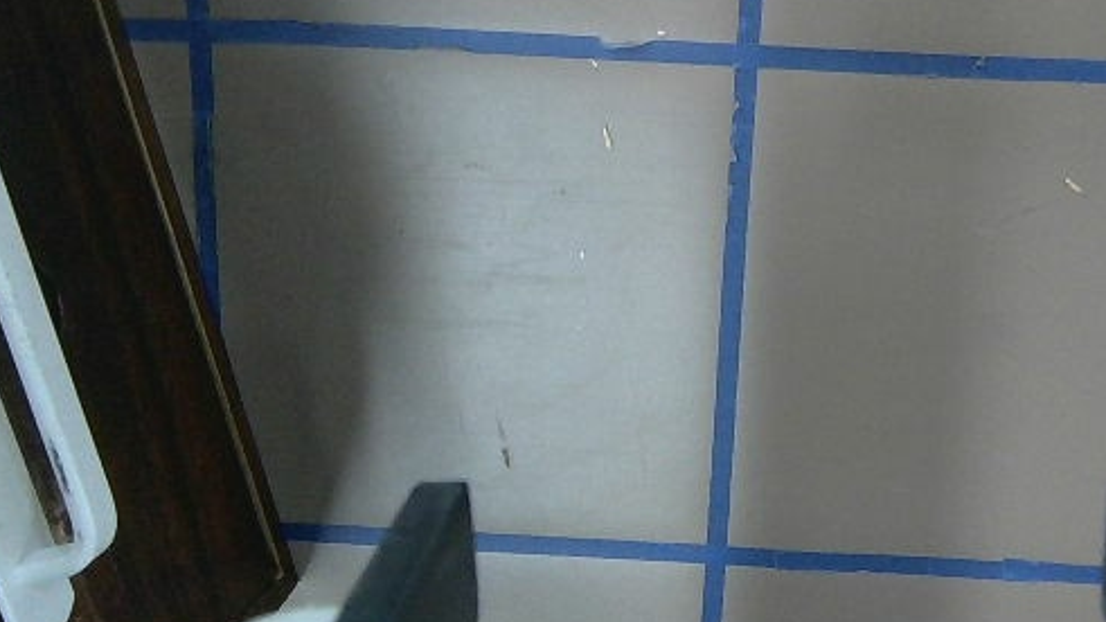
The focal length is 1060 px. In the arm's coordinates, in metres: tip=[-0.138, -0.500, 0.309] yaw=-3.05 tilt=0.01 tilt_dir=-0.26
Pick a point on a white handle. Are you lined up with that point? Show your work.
White handle: at (25, 569)
Where the gripper would land: (762, 197)
Offset right in the image: about -0.230 m
Offset up in the image: about -0.087 m
Image right, in the arm's axes = (cos(yaw), sin(yaw)) = (cos(-3.05), sin(-3.05)) = (-0.996, -0.091)
Image up, in the arm's axes = (-sin(yaw), cos(yaw)) = (0.091, -0.996)
Move = offset right * image right + offset up * image up = -0.230 * (-0.996, -0.091) + (-0.087) * (0.091, -0.996) = (0.221, 0.108) m
Goal = tip + move = (-0.138, -0.500) + (0.221, 0.108) = (0.083, -0.392) m
Distance to move = sqrt(0.221^2 + 0.108^2) = 0.246 m
Lined up (within 0.02 m)? 0.246 >= 0.02, so no
